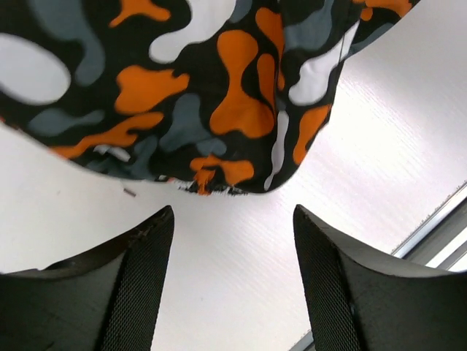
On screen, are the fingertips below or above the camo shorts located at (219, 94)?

below

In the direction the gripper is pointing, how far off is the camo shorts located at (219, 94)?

0.075 m

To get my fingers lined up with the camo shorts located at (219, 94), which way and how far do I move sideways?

0.010 m to the left

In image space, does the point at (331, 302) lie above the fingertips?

no

